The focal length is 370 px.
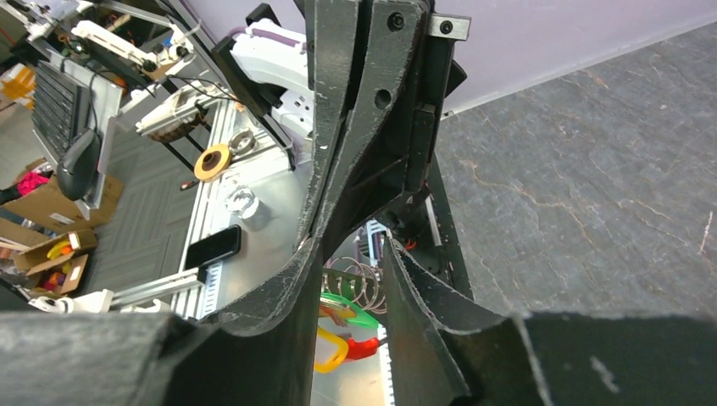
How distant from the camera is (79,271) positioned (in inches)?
91.46

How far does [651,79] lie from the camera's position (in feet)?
2.070

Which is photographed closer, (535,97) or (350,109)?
(350,109)

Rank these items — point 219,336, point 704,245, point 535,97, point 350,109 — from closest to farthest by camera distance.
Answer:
point 219,336, point 350,109, point 704,245, point 535,97

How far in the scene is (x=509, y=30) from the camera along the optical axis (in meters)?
0.697

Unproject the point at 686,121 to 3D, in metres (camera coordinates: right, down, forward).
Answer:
(0.513, -0.127, 0.568)

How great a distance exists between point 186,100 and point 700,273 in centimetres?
138.6

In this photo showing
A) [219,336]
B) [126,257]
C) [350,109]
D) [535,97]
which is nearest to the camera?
[219,336]

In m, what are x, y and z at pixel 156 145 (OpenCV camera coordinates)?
(-1.653, -0.472, 2.967)

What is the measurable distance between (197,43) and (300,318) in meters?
0.693

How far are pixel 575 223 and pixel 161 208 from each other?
99.30 inches

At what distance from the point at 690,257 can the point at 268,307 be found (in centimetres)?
60.0

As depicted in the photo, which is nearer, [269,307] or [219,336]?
[219,336]

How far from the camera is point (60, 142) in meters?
0.579

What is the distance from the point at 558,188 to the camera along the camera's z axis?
0.592m

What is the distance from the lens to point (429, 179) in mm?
707

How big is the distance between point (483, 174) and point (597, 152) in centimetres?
18.1

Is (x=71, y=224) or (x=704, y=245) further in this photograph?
(x=71, y=224)

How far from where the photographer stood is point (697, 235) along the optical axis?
0.483 meters

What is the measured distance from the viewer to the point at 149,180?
2.713m

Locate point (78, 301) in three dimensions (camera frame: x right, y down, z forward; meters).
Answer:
(-0.621, 0.218, 0.799)

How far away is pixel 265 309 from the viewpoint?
0.079 m

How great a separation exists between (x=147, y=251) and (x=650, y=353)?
2.611 meters
